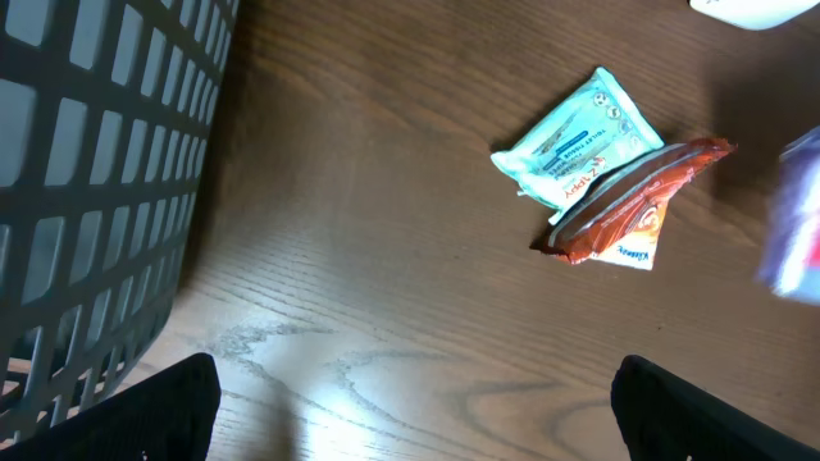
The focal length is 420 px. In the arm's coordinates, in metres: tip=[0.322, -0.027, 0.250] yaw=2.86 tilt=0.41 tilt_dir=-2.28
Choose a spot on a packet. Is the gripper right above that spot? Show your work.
Packet: pixel (593, 135)
Where the gripper would land: (357, 245)
Offset right in the picture ≈ 0.190 m
Offset up in the picture ≈ 0.092 m
Picture right, in the arm's axes = (cos(yaw), sin(yaw)) = (cos(2.86), sin(2.86)) = (-0.961, 0.278)
Picture up, in the arm's axes = (-sin(yaw), cos(yaw)) = (-0.278, -0.961)
Move = offset right * picture right + offset up * picture up = 0.190 * (-0.961, 0.278) + 0.092 * (-0.278, -0.961) = (-0.208, -0.036) m
Goal = tip + move = (0.322, -0.027) + (-0.208, -0.036) = (0.114, -0.063) m
Length of the move = sqrt((-0.208)^2 + (-0.036)^2) = 0.211 m
Lined up (within 0.02 m)? 0.211 >= 0.02, so no
